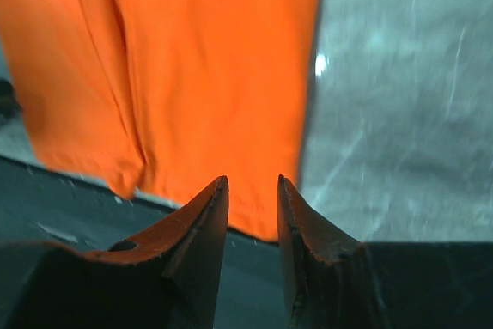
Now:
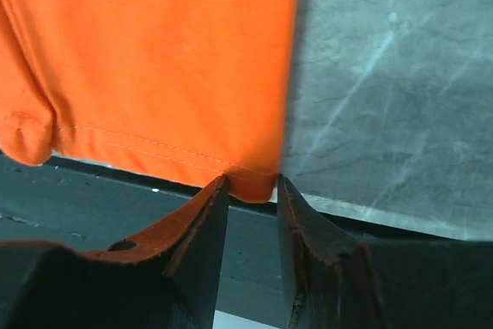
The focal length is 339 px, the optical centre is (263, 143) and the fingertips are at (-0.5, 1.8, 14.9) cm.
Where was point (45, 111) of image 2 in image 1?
[140, 162]
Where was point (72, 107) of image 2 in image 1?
[157, 160]
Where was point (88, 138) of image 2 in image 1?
[163, 182]
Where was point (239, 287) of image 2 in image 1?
[251, 312]
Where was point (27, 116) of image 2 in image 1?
[127, 164]
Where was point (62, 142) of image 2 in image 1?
[145, 184]
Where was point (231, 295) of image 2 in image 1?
[243, 320]
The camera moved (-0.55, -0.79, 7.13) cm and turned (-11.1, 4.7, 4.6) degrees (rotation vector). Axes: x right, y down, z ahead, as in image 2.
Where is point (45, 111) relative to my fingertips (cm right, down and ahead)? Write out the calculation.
Same point in image 1: (140, 162)
Lens distortion: small
Without the rotation = (140, 162) rotated by (11.1, -4.7, -4.6) degrees = (106, 107)
Shift in x = 106 - 45 = 61 px
Pixels from centre = 106 - 263 = -157 px
Depth = (focal length × move right - pixels from centre × move ahead) / shift = (339 × (-0.55) - (-157) × 7.13) / 61 = (-186.45 - (-1119.41)) / 61 = 932.96 / 61 = 15.3 cm
Right of the camera = (x - centre x) × depth / focal length = (45 - 263) × 15.3 / 339 = -9.8 cm
Down from the camera = (y - centre y) × depth / focal length = (111 - 143) × 15.3 / 339 = -1.4 cm
Offset = (right, down, depth) - fingertips = (-9.8, -1.4, 15.3) - (-0.5, 1.8, 14.9) = (-9.3, -3.2, 0.4) cm
Is that point where the fingertips would close? no
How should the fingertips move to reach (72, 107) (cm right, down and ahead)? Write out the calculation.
Same point in image 1: (157, 160)
Lens distortion: small
Without the rotation = (157, 160) rotated by (11.1, -4.7, -4.6) degrees = (124, 104)
Shift in x = 124 - 72 = 52 px
Pixels from centre = 124 - 263 = -139 px
Depth = (focal length × move right - pixels from centre × move ahead) / shift = (339 × (-0.55) - (-139) × 7.13) / 52 = (-186.45 - (-991.07)) / 52 = 804.62 / 52 = 15.5 cm
Right of the camera = (x - centre x) × depth / focal length = (72 - 263) × 15.5 / 339 = -8.7 cm
Down from the camera = (y - centre y) × depth / focal length = (107 - 143) × 15.5 / 339 = -1.6 cm
Offset = (right, down, depth) - fingertips = (-8.7, -1.6, 15.5) - (-0.5, 1.8, 14.9) = (-8.2, -3.4, 0.6) cm
Is that point where the fingertips would close? no
